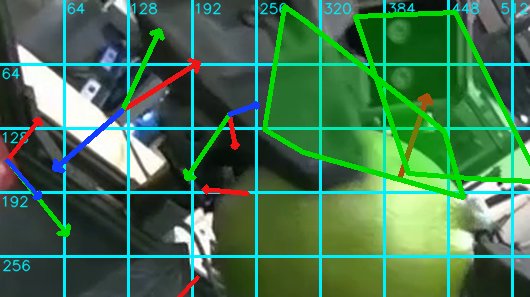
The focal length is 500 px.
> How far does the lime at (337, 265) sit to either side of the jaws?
2 mm to the left
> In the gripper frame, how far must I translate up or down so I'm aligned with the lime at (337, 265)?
3 mm up
